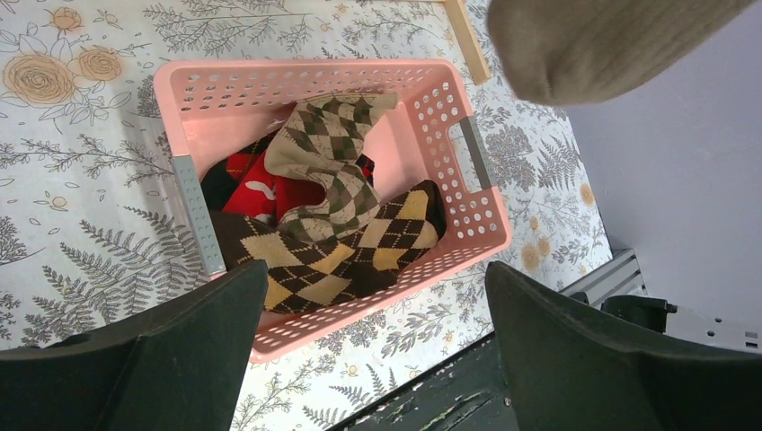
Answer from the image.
> For reaching the pink basket at (225, 99), does the flowered table cover at (99, 258) go up or down in the picture?
Up
> When the pink basket at (225, 99) is moved to the flowered table cover at (99, 258), does it go right or left in the photo?
Left
> If the camera-carrying gripper advances 0.4 metres, do the fingertips stop short of the point even with the pink basket at (225, 99)?
No
